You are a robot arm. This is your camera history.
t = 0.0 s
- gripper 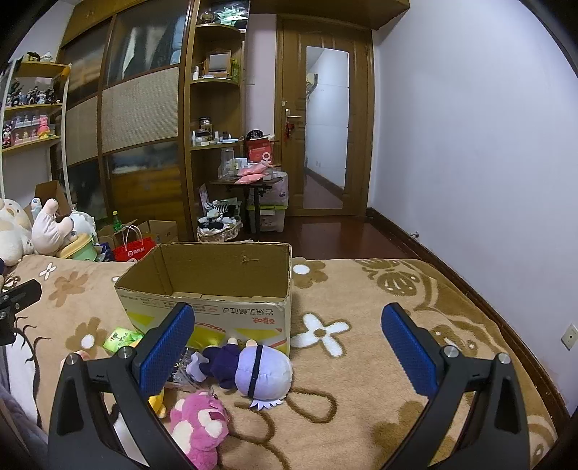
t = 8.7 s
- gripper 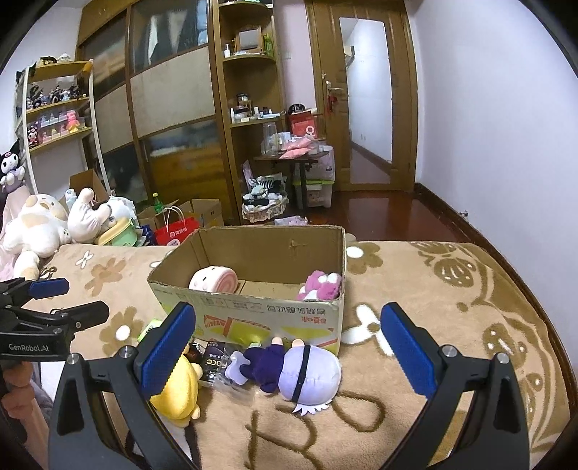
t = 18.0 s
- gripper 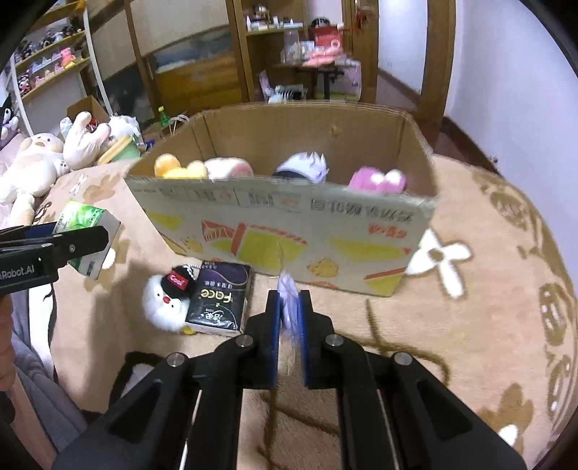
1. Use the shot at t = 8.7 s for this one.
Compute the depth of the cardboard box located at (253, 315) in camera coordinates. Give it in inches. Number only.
8.7
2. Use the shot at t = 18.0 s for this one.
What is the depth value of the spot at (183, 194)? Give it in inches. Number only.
5.6
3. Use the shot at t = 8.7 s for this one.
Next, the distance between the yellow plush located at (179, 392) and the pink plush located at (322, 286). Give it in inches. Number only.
8.5
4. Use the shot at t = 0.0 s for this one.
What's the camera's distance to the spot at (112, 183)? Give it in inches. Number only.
48.4
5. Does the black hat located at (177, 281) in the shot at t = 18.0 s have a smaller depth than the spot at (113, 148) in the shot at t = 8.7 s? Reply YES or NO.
YES
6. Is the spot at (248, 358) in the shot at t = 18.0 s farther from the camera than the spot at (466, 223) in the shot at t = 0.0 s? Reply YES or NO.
NO
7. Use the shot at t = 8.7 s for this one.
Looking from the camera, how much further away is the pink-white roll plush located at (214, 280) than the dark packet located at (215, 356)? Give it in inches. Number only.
3.1
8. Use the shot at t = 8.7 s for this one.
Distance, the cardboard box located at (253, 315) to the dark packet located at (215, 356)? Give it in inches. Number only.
3.5
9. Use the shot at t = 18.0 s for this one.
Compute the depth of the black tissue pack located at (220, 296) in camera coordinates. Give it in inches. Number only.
6.8
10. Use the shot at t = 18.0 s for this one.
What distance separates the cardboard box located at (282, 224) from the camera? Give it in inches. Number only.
5.5
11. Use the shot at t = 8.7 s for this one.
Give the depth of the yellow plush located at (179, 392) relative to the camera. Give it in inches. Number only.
6.7
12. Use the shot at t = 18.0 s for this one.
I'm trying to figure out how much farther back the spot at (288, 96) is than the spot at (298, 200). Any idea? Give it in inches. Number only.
37.8
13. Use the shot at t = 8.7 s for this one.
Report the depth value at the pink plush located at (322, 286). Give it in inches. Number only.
11.1
